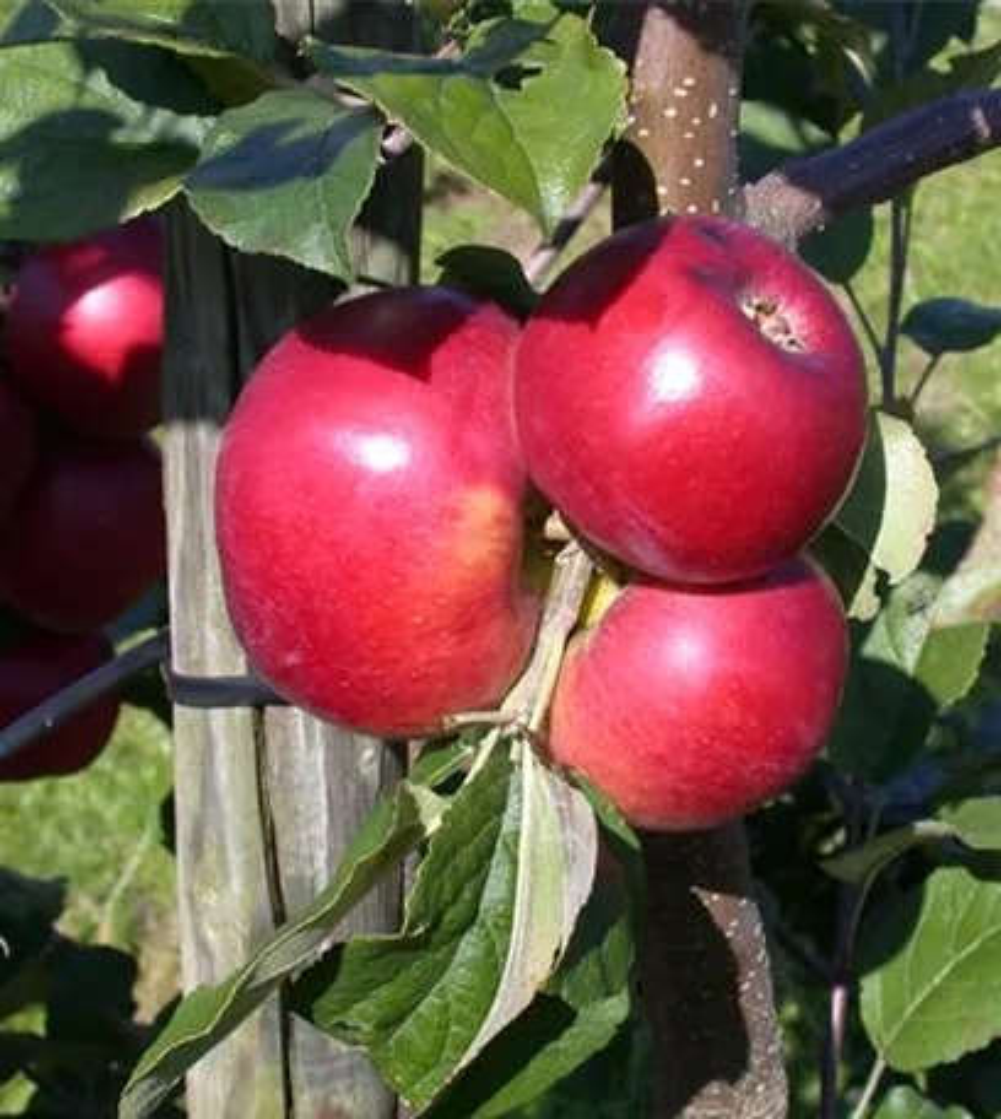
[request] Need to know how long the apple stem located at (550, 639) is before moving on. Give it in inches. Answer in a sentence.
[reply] The longest measurement of the apple stem located at (550, 639) is around 1.3 inches.
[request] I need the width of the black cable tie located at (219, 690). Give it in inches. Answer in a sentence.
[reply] The real-world width of the black cable tie located at (219, 690) is close to 0.2 inches.
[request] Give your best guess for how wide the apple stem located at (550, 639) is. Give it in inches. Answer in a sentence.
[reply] The real-world width of the apple stem located at (550, 639) is close to 0.2 inches.
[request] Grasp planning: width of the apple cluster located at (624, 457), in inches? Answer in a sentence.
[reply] The width of the apple cluster located at (624, 457) is 4.2 inches.
